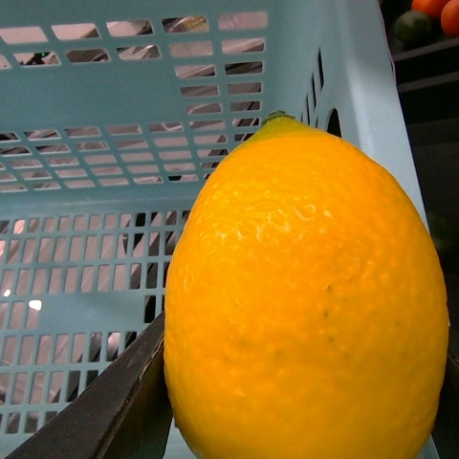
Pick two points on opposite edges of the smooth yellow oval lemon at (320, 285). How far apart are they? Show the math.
True span: about 5.4 cm
Endpoints: (166, 285), (445, 285)
Span in the image = 445 - 166 = 279 px
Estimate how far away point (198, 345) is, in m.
0.07
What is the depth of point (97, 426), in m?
0.06
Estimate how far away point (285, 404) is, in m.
0.06
